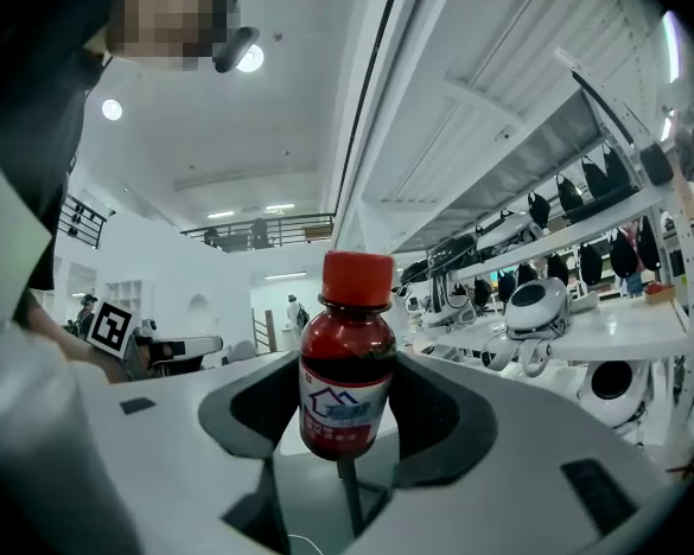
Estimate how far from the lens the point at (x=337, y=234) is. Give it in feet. About 12.8 feet.
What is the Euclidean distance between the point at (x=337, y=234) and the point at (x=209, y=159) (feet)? About 15.6 feet.
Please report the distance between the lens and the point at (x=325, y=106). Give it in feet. About 10.4 feet.
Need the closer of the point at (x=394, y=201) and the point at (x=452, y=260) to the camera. The point at (x=452, y=260).
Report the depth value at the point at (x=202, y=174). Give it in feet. About 14.8 feet.
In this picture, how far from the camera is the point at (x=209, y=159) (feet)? About 13.3 feet.
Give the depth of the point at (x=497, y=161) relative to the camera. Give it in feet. About 1.9 feet.
